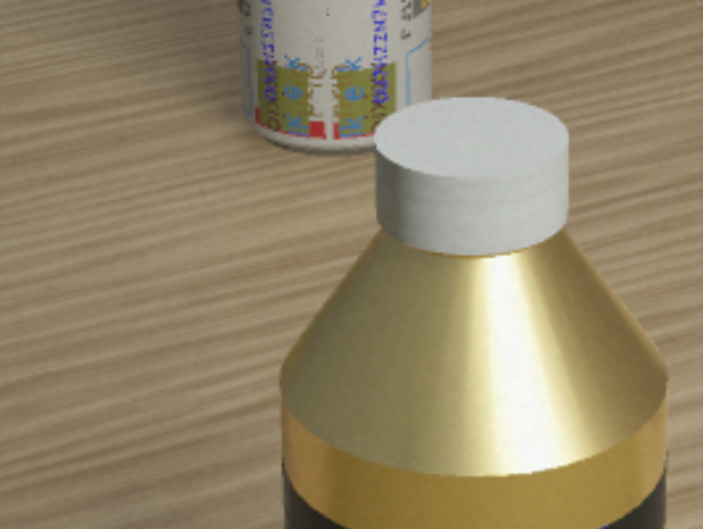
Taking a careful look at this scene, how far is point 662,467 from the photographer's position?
1.437ft

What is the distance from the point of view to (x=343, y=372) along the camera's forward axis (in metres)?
0.42

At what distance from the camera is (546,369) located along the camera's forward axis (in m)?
0.42

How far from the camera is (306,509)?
435mm

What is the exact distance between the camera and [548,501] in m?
0.42
